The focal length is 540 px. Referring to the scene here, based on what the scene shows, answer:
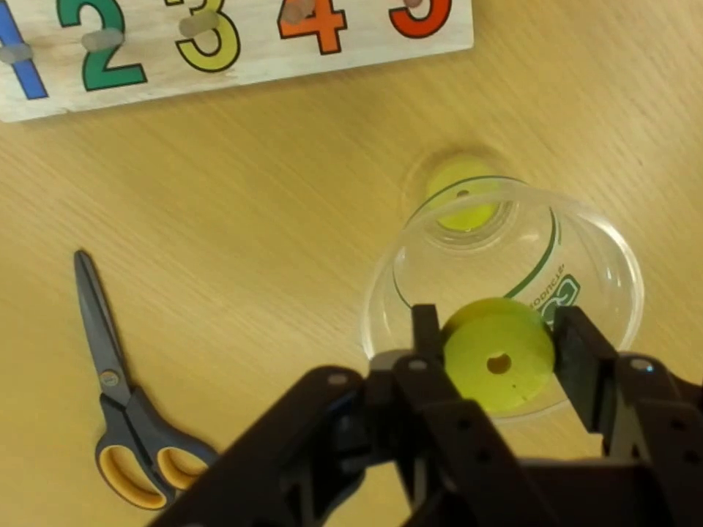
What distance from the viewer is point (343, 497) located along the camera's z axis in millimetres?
117

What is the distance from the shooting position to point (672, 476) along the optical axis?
0.259ft

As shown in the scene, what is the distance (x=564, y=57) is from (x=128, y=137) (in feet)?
0.69

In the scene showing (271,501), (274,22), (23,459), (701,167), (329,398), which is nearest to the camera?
(271,501)

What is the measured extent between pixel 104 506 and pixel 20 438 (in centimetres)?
7.9

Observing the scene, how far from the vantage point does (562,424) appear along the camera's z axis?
13.64 inches

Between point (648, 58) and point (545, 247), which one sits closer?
point (648, 58)

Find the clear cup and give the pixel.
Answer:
[468, 274]

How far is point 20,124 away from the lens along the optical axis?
273 millimetres

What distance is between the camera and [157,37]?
0.24 m

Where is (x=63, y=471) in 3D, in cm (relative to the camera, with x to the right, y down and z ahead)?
(-20.0, 14.5, 39.4)

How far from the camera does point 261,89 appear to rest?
25.6cm

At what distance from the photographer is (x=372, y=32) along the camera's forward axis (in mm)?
228

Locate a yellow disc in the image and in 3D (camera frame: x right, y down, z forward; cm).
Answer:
(499, 384), at (4.5, 3.7, 16.1)

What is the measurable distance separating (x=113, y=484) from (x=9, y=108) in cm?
25.7

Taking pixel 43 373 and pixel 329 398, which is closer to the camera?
pixel 329 398

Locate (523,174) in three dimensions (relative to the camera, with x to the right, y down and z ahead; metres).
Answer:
(0.087, -0.045, 0.265)

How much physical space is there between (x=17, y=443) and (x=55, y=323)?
0.11 metres

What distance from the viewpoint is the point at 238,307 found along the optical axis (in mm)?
317
